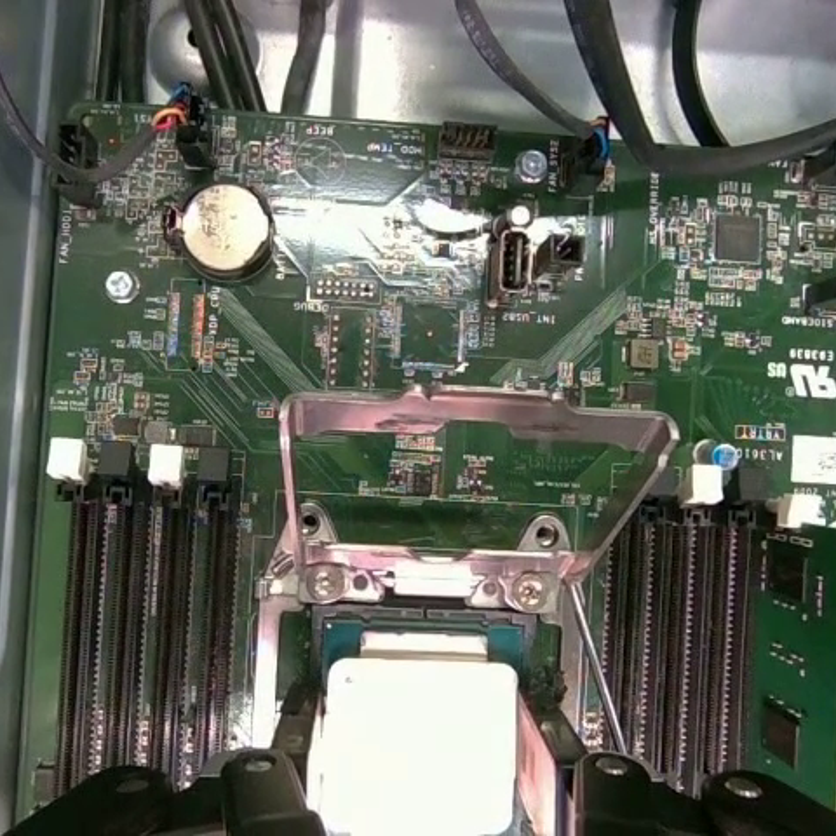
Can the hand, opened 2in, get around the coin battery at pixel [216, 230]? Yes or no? yes
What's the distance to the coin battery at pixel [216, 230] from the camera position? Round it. About 16cm.
